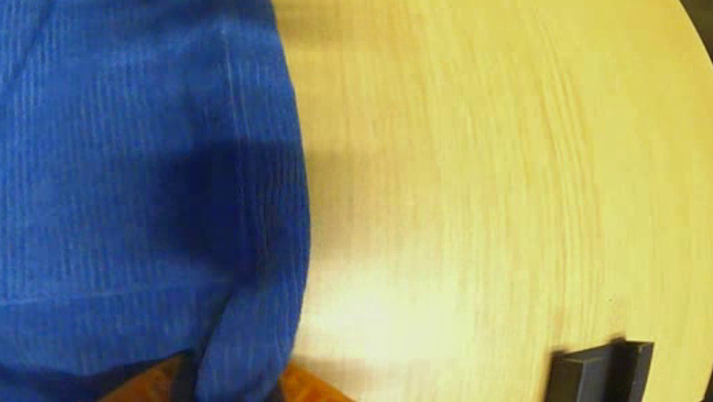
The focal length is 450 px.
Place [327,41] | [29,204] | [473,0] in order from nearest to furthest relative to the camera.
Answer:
[29,204]
[327,41]
[473,0]

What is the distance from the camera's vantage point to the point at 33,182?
0.388ft

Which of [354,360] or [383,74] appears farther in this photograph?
[383,74]

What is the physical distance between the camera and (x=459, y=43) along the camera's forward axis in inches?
7.29

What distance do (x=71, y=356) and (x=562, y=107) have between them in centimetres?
23.5

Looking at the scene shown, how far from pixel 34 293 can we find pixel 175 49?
112mm

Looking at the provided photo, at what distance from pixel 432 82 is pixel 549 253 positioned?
93 millimetres

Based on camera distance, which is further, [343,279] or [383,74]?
[383,74]

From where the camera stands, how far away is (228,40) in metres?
0.14

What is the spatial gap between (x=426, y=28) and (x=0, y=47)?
18.2 cm

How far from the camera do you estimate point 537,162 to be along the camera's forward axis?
18.1 cm

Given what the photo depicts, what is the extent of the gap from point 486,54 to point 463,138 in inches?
2.09

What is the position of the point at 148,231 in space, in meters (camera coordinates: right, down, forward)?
(-0.067, 0.012, 0.129)

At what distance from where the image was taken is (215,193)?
13.6cm

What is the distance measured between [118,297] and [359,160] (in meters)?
0.10

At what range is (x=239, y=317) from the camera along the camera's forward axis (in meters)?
0.13

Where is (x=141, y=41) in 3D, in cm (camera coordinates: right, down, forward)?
(-7.7, -7.0, 14.1)

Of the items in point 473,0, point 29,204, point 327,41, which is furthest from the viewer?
point 473,0

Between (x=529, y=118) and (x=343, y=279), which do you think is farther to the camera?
(x=529, y=118)

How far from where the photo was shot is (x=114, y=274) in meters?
0.12

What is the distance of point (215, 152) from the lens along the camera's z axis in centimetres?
13.8

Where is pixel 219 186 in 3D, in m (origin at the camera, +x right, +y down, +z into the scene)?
(-0.044, -0.005, 0.137)

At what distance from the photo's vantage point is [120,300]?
122 millimetres
